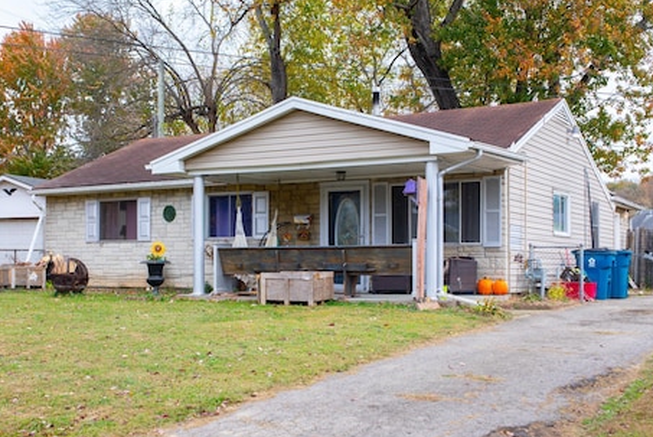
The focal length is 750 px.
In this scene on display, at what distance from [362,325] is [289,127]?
520 centimetres

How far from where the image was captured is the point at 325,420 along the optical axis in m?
5.78

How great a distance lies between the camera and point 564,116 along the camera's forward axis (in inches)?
721

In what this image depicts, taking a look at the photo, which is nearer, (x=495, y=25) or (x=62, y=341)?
(x=62, y=341)

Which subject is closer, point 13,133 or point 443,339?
point 443,339

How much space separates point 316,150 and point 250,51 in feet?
63.3

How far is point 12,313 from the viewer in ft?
40.6

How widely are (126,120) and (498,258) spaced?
22.3 m

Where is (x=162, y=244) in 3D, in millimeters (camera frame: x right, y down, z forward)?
(-3941, 621, 17874)

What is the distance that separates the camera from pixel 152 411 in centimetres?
603

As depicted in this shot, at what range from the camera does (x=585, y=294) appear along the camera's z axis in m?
16.3

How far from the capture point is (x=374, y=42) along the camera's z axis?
27.4 m

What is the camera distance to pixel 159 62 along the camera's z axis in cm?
2904

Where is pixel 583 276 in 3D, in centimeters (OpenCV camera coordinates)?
(544, 123, 1625)

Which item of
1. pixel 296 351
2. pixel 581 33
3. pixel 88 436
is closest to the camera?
pixel 88 436

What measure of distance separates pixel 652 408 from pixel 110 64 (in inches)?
1192

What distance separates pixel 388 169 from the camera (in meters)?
15.5

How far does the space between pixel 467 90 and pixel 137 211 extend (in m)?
12.8

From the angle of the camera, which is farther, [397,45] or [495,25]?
[397,45]

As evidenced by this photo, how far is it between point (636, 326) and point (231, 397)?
7.16 m

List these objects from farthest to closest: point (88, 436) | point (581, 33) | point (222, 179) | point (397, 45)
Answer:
point (397, 45), point (581, 33), point (222, 179), point (88, 436)

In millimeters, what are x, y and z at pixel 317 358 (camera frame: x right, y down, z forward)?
(-96, 1539, 8247)

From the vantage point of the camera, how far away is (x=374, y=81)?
107 feet
